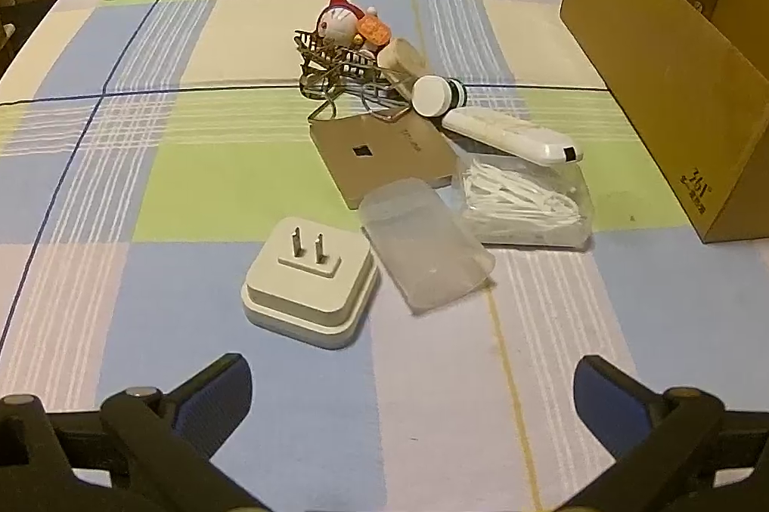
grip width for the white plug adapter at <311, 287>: 6.5 cm.
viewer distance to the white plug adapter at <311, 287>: 28.2 cm.
